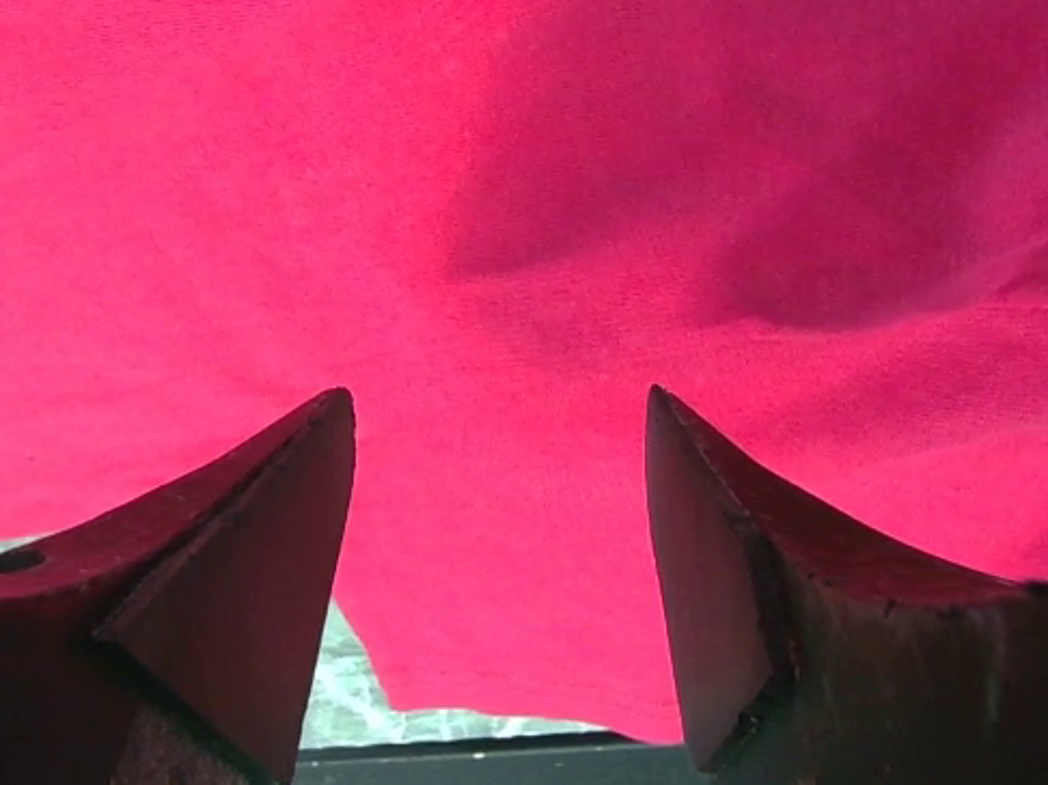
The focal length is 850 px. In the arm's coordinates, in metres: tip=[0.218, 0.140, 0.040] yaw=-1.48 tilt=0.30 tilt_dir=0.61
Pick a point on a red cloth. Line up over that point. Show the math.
Red cloth: pixel (501, 113)
Going straight down, the gripper lands at: (524, 313)
Error right in the image ≈ -0.003 m
Error up in the image ≈ 0.042 m
Image right, in the arm's axes = (cos(yaw), sin(yaw)) = (cos(-1.48), sin(-1.48)) = (0.091, -0.996)
Image up, in the arm's axes = (-sin(yaw), cos(yaw)) = (0.996, 0.091)
Move = error right × image right + error up × image up = -0.003 × (0.091, -0.996) + 0.042 × (0.996, 0.091) = (0.042, 0.007) m
Target = tip + move = (0.218, 0.140) + (0.042, 0.007) = (0.260, 0.147) m
Length of the move = √(0.042² + 0.007²) = 0.043 m
Lined up before moving (within 0.02 m)? 0.043 ≥ 0.02, so no
